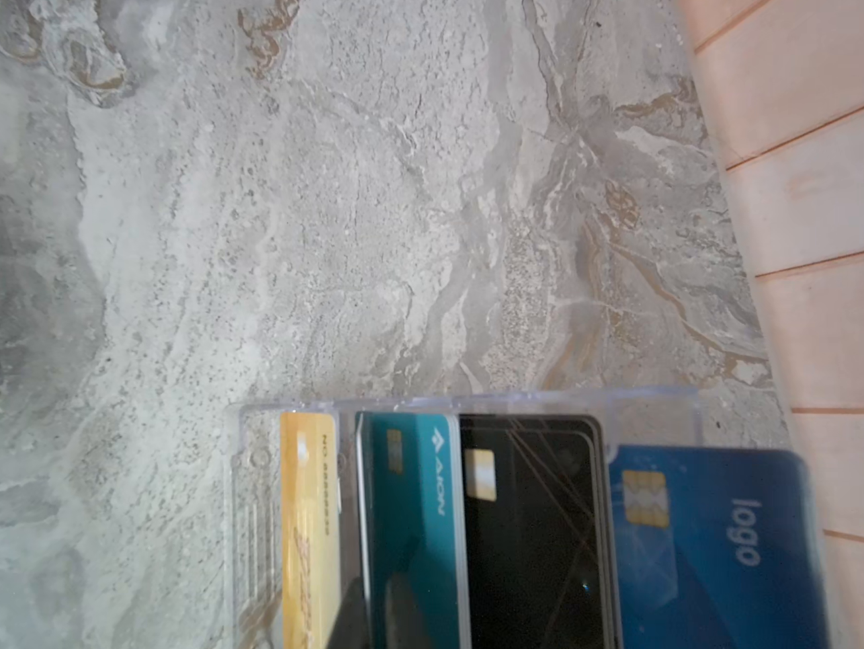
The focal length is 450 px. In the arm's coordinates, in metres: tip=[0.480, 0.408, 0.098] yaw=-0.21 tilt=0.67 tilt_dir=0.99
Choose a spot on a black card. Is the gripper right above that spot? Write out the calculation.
Black card: at (531, 577)
Going straight down, the gripper lands at: (371, 600)
Error right in the image ≈ 0.036 m
Error up in the image ≈ 0.002 m
Image right, in the arm's axes = (cos(yaw), sin(yaw)) = (cos(-0.21), sin(-0.21)) = (0.978, -0.208)
Image up, in the arm's axes = (-sin(yaw), cos(yaw)) = (0.208, 0.978)
Move = error right × image right + error up × image up = 0.036 × (0.978, -0.208) + 0.002 × (0.208, 0.978) = (0.036, -0.006) m
Goal = tip + move = (0.480, 0.408) + (0.036, -0.006) = (0.516, 0.402) m
Distance to move = √(0.036² + (-0.006)²) = 0.036 m
Lined up (within 0.02 m)? 0.036 ≥ 0.02, so no
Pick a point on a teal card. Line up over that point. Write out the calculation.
Teal card: at (412, 493)
Going straight down, the gripper lands at: (371, 600)
Error right in the image ≈ 0.013 m
Error up in the image ≈ 0.018 m
Image right, in the arm's axes = (cos(yaw), sin(yaw)) = (cos(-0.21), sin(-0.21)) = (0.978, -0.208)
Image up, in the arm's axes = (-sin(yaw), cos(yaw)) = (0.208, 0.978)
Move = error right × image right + error up × image up = 0.013 × (0.978, -0.208) + 0.018 × (0.208, 0.978) = (0.016, 0.015) m
Goal = tip + move = (0.480, 0.408) + (0.016, 0.015) = (0.496, 0.423) m
Distance to move = √(0.016² + 0.015²) = 0.022 m
Lined up before the move (within 0.02 m)? 0.022 ≥ 0.02, so no
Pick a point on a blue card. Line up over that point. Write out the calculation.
Blue card: at (725, 577)
Going straight down, the gripper lands at: (371, 600)
Error right in the image ≈ 0.067 m
Error up in the image ≈ 0.005 m
Image right, in the arm's axes = (cos(yaw), sin(yaw)) = (cos(-0.21), sin(-0.21)) = (0.978, -0.208)
Image up, in the arm's axes = (-sin(yaw), cos(yaw)) = (0.208, 0.978)
Move = error right × image right + error up × image up = 0.067 × (0.978, -0.208) + 0.005 × (0.208, 0.978) = (0.067, -0.009) m
Goal = tip + move = (0.480, 0.408) + (0.067, -0.009) = (0.547, 0.399) m
Distance to move = √(0.067² + (-0.009)²) = 0.068 m
Lined up before the move (within 0.02 m)? 0.068 ≥ 0.02, so no
